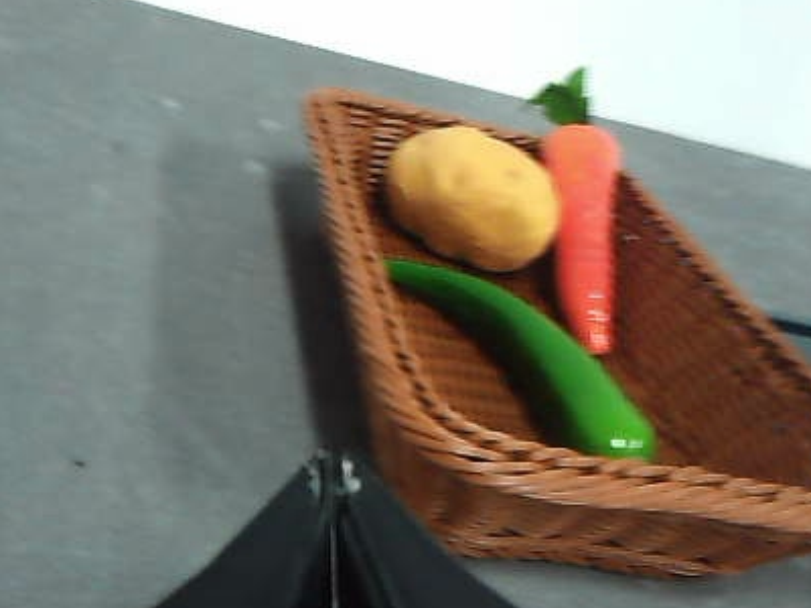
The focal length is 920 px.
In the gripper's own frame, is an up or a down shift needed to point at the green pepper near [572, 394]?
down
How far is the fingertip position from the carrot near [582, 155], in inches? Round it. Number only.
15
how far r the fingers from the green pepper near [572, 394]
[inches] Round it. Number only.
9
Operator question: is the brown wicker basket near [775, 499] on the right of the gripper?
yep
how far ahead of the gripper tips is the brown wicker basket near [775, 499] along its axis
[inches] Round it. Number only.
5
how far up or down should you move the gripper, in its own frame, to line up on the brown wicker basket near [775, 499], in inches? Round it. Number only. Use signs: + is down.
3
